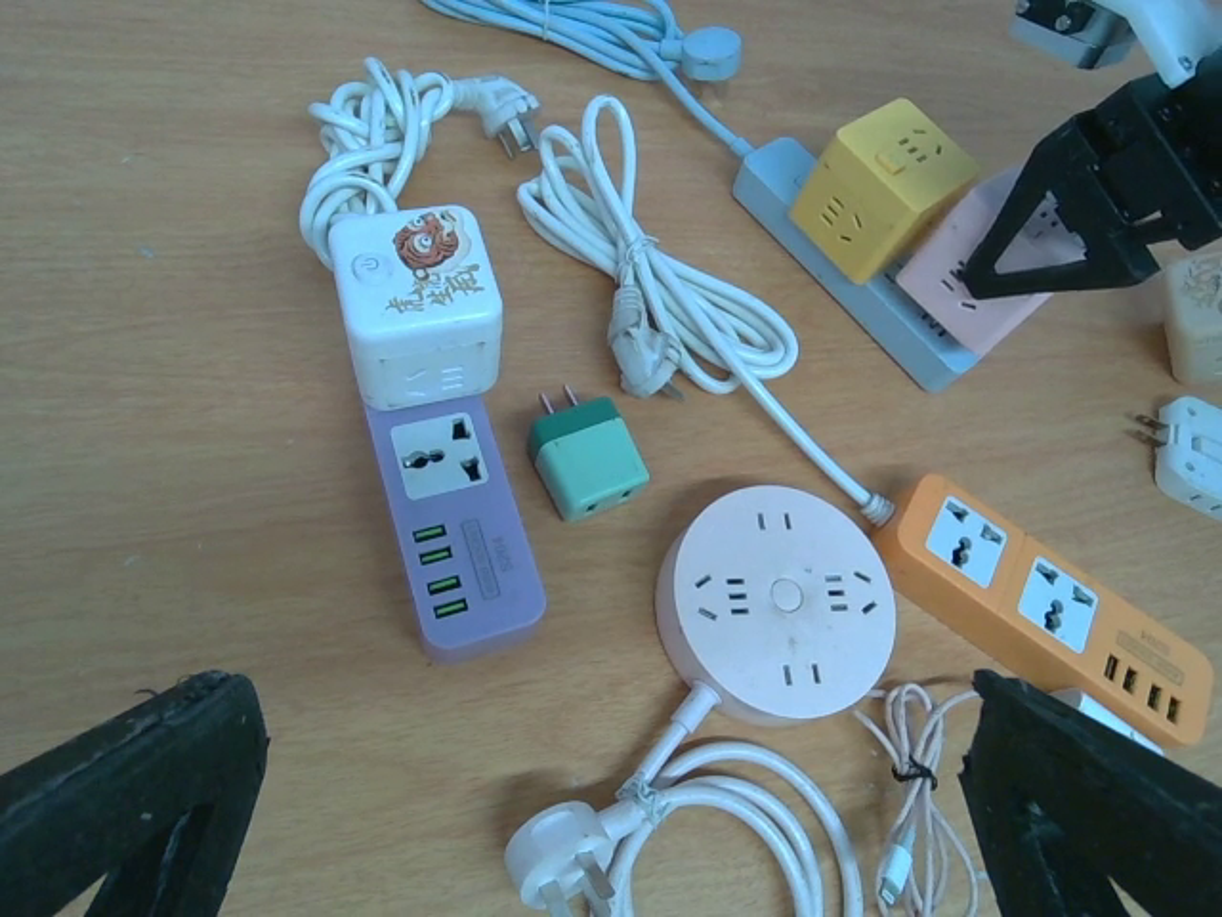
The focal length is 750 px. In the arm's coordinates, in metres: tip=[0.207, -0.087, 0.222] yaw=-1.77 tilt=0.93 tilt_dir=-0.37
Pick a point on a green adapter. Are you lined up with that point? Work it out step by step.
Green adapter: pixel (583, 453)
Going straight down, the gripper lands at: (484, 786)
Offset right in the picture: about 0.029 m
Offset up in the picture: about 0.133 m
Picture right, in the arm's axes = (cos(yaw), sin(yaw)) = (cos(-1.77), sin(-1.77)) = (-0.198, -0.980)
Picture up, in the arm's axes = (-sin(yaw), cos(yaw)) = (0.980, -0.198)
Move = offset right * picture right + offset up * picture up = 0.029 * (-0.198, -0.980) + 0.133 * (0.980, -0.198) = (0.125, -0.055) m
Goal = tip + move = (0.207, -0.087) + (0.125, -0.055) = (0.332, -0.142) m
Length of the move = sqrt(0.125^2 + (-0.055)^2) = 0.137 m
Lined up (within 0.02 m)? 0.137 >= 0.02, so no
